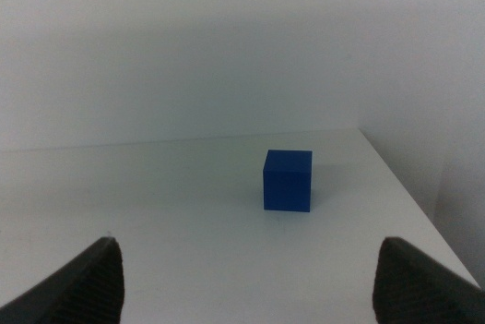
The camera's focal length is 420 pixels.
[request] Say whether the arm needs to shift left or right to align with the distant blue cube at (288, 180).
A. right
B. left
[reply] A
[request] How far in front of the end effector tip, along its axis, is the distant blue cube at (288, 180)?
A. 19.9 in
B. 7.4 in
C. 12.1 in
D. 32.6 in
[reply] C
